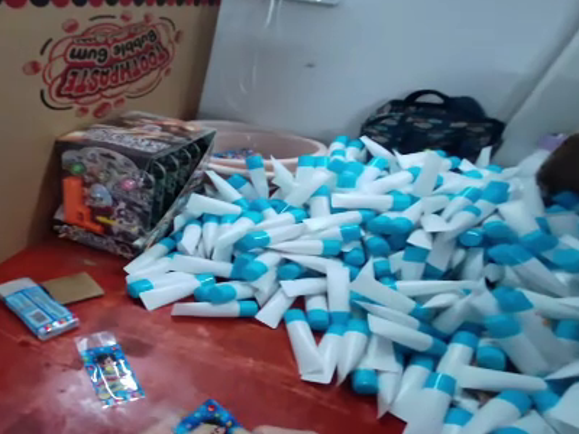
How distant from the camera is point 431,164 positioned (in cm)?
72.7

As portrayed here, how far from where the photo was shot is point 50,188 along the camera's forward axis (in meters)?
0.591

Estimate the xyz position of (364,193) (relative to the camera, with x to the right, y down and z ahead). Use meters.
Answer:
(0.101, -0.044, 0.742)

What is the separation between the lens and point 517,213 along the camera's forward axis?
70.4 cm

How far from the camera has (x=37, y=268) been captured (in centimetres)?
54.3

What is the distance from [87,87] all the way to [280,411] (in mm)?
571

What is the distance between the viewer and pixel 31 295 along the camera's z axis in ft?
1.606

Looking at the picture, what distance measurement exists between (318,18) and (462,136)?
39.5cm

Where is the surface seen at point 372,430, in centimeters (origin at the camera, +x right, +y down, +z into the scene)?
(7.9, 28.9, 47.4)

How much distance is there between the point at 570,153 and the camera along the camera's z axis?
0.707 m

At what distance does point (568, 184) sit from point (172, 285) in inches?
22.26

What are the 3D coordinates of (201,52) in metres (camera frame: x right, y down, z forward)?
(-0.186, -0.432, 0.932)

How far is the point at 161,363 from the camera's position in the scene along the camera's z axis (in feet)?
1.541

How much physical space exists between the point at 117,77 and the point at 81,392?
1.843 ft

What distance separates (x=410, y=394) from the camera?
1.640ft

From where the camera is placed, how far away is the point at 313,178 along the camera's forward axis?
0.726m
